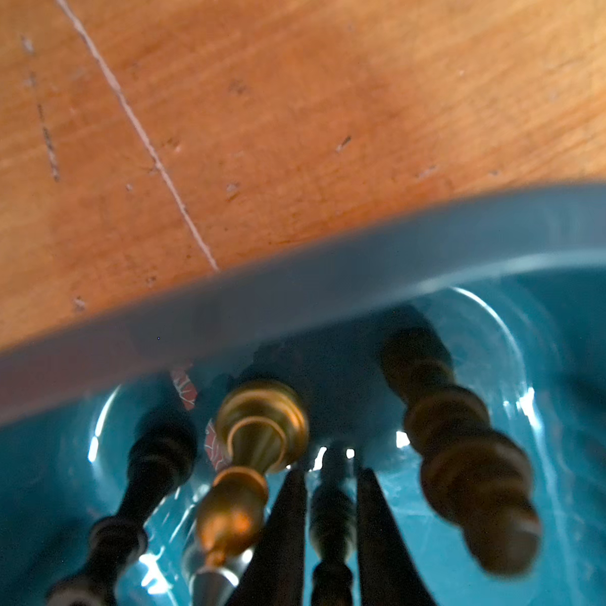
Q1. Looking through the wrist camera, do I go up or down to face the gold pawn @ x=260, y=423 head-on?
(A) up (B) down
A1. (A) up

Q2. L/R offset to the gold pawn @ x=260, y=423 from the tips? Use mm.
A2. 16 mm to the left

